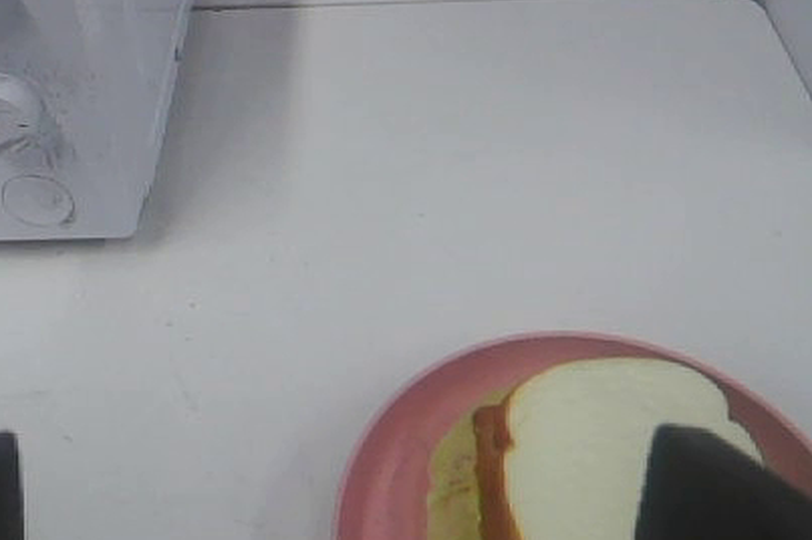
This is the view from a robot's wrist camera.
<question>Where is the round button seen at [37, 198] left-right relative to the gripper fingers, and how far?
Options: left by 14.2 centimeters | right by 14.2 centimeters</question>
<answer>left by 14.2 centimeters</answer>
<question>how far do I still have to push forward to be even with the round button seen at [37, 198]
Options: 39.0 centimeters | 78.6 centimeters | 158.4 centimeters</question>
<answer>39.0 centimeters</answer>
